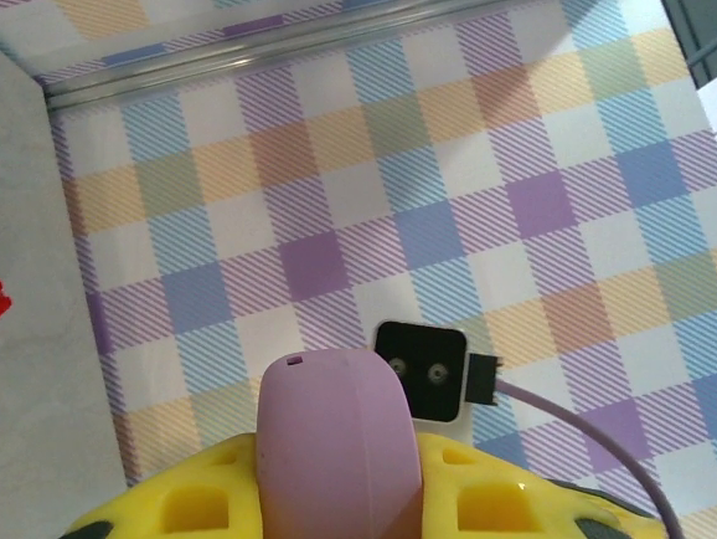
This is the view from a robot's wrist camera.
- Distance from camera to the lilac charging case seen at (338, 455): does it exceed 10 centimetres? Write 1 for yes and 0 for no.
- 0
- what is distance of point (271, 504) to the camera
(in cm)
- About 6.9 centimetres
- farther from camera: point (187, 143) or point (44, 522)?
- Point (187, 143)
- Work out how far point (712, 384) is from the camera's viewpoint. (in cm)
- About 73.4 centimetres
- From where this photo was taken, how far away is point (70, 326)? (in cm)
- About 54.3 centimetres
- So how far away from us is point (305, 121) in this picture? (in cm)
- About 74.1 centimetres
